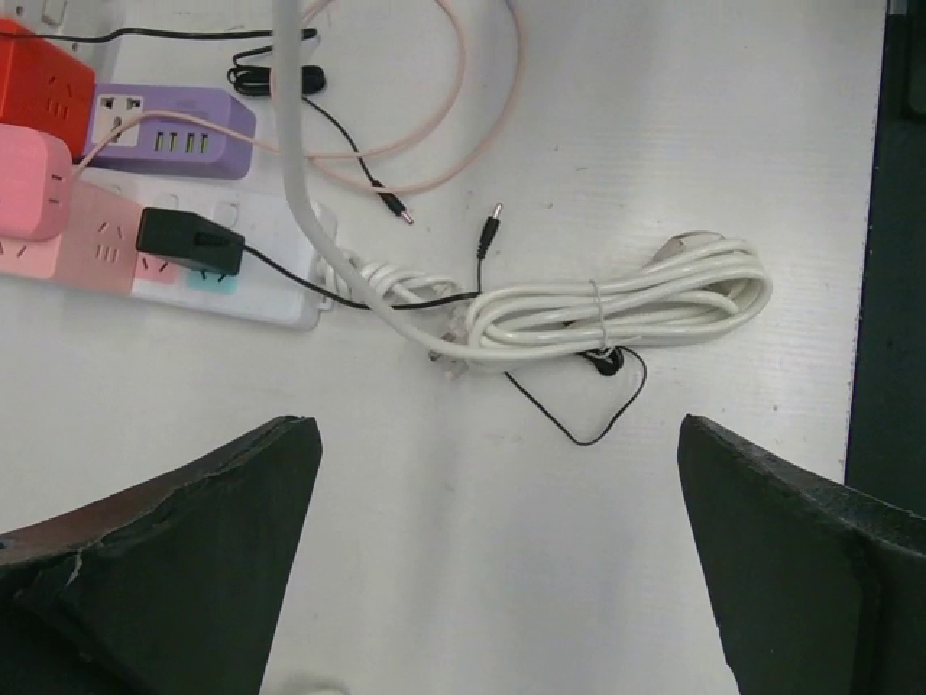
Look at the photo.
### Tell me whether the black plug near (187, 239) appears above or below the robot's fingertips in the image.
Above

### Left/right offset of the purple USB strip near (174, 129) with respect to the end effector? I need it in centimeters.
Left: 19.9 centimetres

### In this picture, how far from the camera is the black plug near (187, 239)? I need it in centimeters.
Around 35.1 centimetres

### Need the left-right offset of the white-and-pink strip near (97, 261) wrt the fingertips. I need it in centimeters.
Left: 22.9 centimetres

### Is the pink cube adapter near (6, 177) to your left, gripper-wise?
Yes

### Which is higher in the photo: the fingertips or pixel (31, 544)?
The fingertips

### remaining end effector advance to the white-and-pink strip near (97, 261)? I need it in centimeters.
Around 20.1 centimetres

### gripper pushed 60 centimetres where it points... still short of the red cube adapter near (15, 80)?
No

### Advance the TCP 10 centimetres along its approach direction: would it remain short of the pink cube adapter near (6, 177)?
Yes

